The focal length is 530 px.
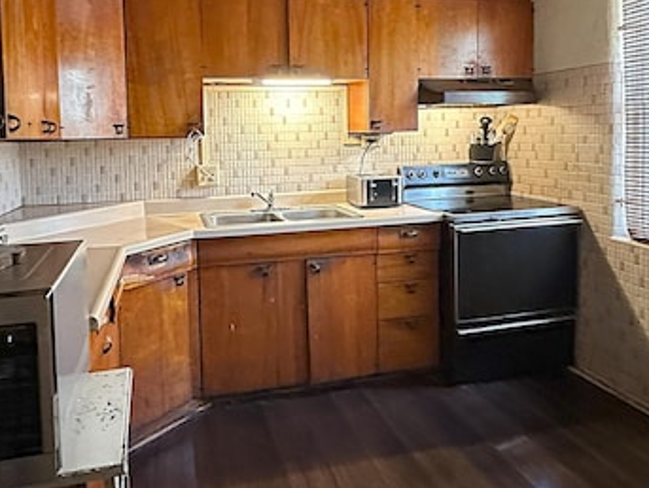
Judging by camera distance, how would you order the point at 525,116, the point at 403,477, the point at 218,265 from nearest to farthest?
the point at 403,477 < the point at 218,265 < the point at 525,116

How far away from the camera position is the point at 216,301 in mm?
2679

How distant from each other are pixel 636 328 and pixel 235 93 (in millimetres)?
2438

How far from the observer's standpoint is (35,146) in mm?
2735

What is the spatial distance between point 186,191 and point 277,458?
4.90 feet

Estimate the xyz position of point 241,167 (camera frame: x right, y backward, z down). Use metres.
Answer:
(-0.50, -3.10, -0.47)

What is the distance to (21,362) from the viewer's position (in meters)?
0.85

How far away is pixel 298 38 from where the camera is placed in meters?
2.72

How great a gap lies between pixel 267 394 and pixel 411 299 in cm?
91

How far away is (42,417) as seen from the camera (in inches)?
34.4

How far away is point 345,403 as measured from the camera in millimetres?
2801

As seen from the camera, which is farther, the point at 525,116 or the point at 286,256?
the point at 525,116

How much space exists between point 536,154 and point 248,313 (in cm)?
199

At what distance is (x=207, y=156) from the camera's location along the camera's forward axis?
3026mm

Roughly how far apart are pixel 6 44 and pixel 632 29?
2.70m

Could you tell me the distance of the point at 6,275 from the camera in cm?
90

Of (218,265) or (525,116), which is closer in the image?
(218,265)

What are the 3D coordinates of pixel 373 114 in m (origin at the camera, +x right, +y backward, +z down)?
(0.28, -2.94, -0.75)

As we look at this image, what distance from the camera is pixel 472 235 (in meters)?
2.86

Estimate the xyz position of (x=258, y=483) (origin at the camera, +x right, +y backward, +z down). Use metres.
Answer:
(-0.27, -2.20, 0.92)

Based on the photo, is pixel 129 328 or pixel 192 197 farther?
pixel 192 197

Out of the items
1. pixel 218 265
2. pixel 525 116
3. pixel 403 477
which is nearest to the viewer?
pixel 403 477

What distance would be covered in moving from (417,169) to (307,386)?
4.83ft
